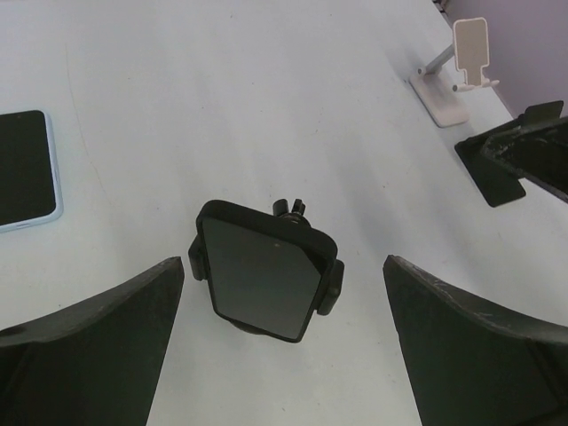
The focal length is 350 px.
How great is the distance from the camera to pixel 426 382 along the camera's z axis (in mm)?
105

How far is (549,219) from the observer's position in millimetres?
523

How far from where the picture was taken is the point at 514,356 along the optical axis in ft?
0.207

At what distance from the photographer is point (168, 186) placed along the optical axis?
0.423 m

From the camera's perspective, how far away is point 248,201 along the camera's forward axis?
1.434 ft

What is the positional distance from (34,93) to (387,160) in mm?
481

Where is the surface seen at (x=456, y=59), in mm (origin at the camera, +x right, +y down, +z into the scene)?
(243, -225, 493)

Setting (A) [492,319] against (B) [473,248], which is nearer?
(A) [492,319]

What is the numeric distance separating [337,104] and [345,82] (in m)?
0.050

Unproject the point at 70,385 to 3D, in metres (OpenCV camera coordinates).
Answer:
(-0.046, 0.036, 0.073)

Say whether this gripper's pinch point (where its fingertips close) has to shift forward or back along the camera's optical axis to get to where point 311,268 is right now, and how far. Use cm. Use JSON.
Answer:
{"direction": "forward", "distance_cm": 3.8}

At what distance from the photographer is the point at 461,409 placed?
0.083m

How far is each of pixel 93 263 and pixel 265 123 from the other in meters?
0.281

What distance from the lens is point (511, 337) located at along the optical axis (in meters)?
0.064

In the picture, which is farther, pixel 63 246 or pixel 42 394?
pixel 63 246

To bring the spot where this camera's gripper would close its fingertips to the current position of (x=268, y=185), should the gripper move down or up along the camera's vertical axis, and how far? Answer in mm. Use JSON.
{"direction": "up", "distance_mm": 58}

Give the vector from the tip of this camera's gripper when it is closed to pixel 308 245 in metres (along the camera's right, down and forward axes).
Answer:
(0.012, -0.003, 0.024)

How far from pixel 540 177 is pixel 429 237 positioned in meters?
0.282

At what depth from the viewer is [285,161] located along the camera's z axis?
1.548 ft

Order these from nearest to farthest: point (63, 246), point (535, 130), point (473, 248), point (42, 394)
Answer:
point (42, 394) → point (535, 130) → point (63, 246) → point (473, 248)

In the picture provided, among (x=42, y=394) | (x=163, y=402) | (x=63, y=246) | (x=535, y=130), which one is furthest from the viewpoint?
(x=63, y=246)

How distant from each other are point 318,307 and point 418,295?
0.121 metres

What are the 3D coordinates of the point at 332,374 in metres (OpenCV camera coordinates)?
(0.049, 0.172, 0.373)

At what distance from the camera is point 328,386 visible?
368mm

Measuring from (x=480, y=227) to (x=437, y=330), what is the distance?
0.460 m

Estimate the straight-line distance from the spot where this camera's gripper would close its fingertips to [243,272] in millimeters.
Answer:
73

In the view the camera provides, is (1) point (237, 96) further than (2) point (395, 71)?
No
